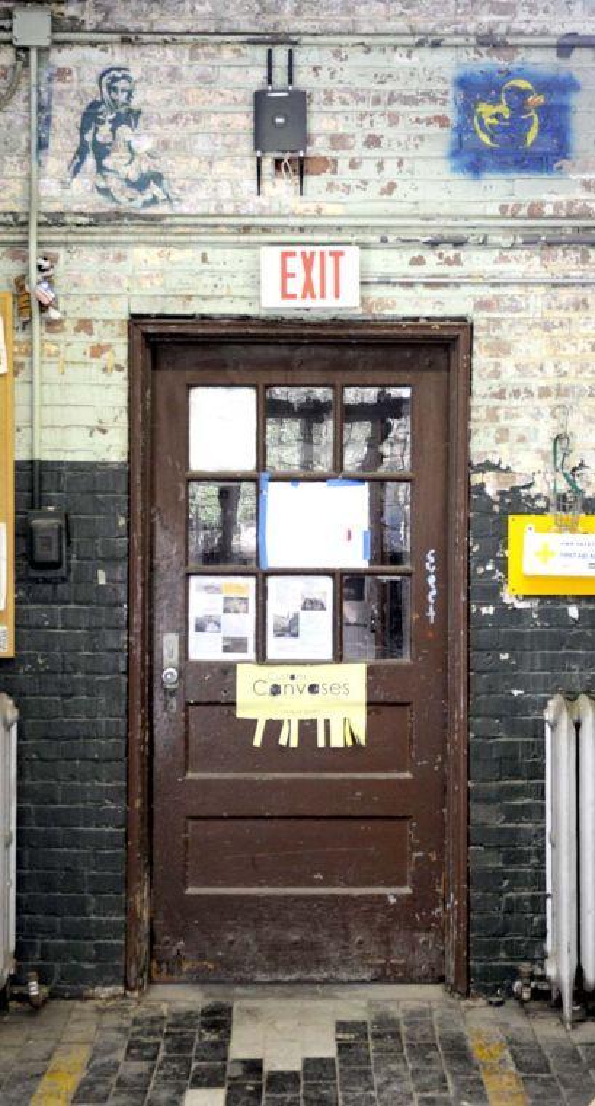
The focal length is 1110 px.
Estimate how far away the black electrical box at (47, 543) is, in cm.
427.7
